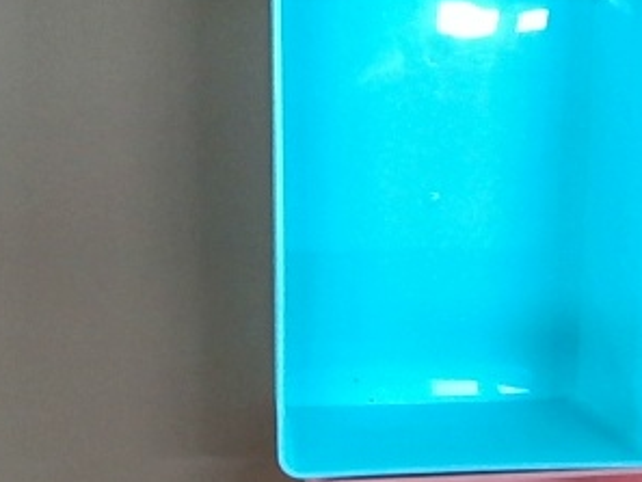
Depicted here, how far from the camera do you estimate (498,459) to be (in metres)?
0.544

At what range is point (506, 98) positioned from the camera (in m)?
0.602

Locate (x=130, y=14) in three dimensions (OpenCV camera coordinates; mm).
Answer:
(-127, -152, 550)

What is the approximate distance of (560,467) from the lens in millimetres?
540

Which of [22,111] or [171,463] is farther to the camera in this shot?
[171,463]

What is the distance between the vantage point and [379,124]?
0.590 m

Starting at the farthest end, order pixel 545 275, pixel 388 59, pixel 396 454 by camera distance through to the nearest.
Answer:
pixel 545 275 → pixel 388 59 → pixel 396 454

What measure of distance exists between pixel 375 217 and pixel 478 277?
0.285 ft

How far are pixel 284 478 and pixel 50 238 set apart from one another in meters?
0.244

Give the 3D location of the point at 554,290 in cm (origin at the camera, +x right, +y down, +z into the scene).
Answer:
(16.3, 3.6, 62.7)

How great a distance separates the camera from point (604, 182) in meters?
0.603

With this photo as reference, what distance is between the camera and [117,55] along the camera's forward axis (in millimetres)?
552

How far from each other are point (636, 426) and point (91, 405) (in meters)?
0.363

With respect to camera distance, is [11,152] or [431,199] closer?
[11,152]

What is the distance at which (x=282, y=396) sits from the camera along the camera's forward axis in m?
0.520

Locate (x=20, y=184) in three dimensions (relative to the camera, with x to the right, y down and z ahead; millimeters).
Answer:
(-206, -39, 552)

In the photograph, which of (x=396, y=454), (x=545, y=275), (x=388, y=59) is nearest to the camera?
(x=396, y=454)

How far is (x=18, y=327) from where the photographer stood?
1.851 feet

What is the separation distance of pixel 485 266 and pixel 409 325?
6.7 centimetres

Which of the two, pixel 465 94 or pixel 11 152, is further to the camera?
pixel 465 94

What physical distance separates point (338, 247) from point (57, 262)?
0.197m

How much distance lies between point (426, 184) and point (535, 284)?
0.107 meters

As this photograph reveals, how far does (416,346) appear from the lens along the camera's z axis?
0.616 m
